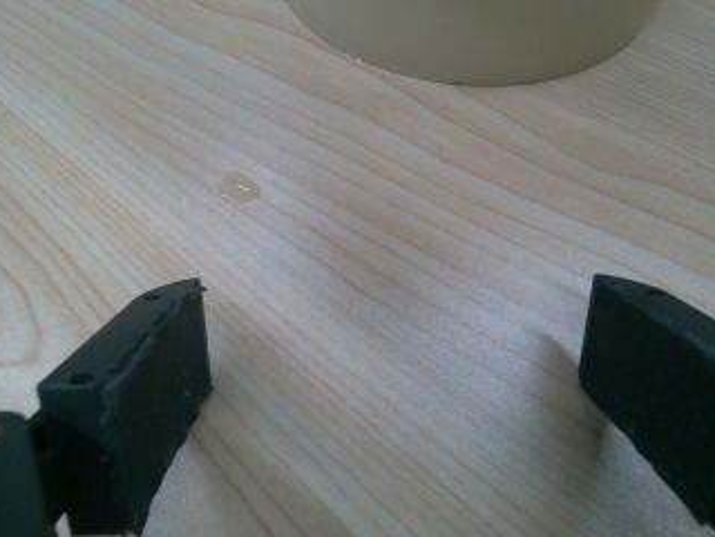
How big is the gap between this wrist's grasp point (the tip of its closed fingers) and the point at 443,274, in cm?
1.3

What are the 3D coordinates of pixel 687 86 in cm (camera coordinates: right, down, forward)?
(9.8, -5.4, 14.4)

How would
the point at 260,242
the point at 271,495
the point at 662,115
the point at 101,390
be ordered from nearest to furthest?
the point at 101,390 → the point at 271,495 → the point at 260,242 → the point at 662,115

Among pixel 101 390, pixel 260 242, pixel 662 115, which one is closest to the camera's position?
pixel 101 390

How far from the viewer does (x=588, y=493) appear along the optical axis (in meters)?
0.091

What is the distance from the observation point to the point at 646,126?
5.37 inches

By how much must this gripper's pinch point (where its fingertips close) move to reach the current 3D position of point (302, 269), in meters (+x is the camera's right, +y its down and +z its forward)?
(-0.021, -0.006, 0.002)

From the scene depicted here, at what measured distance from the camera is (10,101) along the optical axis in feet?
0.460

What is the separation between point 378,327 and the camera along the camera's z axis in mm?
107

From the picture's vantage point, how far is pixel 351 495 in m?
0.091

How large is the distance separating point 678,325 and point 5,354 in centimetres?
12.6

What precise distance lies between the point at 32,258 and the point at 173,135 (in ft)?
0.156

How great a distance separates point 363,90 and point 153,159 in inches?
2.46

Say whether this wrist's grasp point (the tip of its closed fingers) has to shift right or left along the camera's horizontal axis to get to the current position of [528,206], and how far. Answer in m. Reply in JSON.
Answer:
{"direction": "right", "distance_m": 0.035}

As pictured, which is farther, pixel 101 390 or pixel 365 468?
pixel 365 468

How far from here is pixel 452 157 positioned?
0.428 ft

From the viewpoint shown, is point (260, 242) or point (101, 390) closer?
point (101, 390)

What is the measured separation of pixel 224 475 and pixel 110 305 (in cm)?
4.7

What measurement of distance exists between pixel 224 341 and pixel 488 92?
0.102 metres

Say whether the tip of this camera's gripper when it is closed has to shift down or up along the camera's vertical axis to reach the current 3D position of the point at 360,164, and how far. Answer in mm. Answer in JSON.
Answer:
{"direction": "up", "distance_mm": 34}

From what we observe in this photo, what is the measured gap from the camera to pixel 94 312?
4.27 inches

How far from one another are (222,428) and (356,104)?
0.309 ft

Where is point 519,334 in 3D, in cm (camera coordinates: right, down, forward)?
(3.6, 1.4, 10.7)

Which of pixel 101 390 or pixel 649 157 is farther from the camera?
pixel 649 157

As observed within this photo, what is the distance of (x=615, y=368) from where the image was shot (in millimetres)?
80

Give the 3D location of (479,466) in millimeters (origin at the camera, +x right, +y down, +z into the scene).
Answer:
(24, 38, 94)

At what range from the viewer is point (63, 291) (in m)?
0.111
